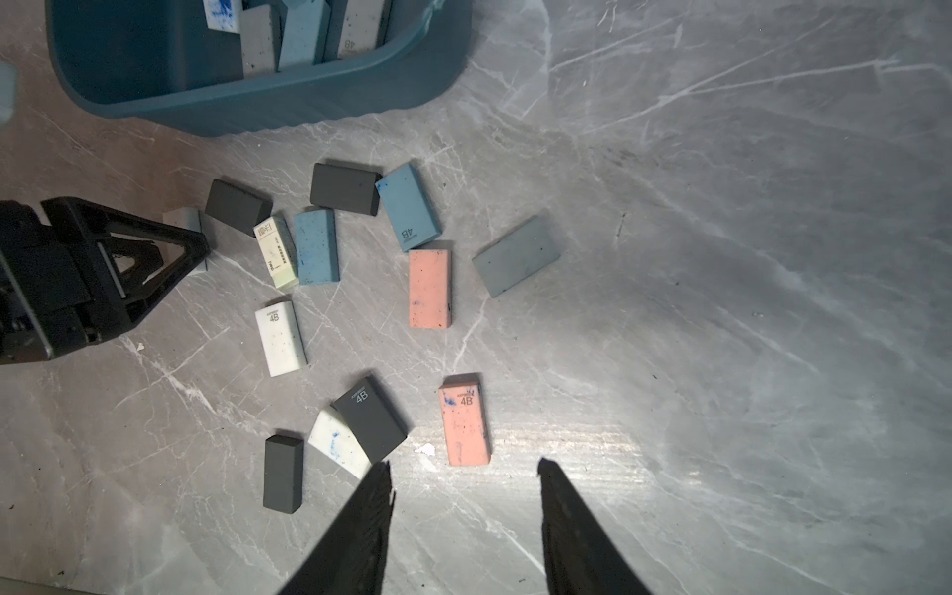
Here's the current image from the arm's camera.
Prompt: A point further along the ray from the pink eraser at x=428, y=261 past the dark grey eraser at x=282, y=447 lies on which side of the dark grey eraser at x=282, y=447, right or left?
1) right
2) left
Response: 2)

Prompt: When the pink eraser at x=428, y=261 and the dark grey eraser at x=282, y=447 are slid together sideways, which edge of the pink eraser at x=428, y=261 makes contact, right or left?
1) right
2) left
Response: 2)

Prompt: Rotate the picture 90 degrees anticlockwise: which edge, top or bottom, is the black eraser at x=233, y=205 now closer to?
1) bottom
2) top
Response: 1)

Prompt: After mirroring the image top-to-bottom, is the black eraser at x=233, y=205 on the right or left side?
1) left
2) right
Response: 1)

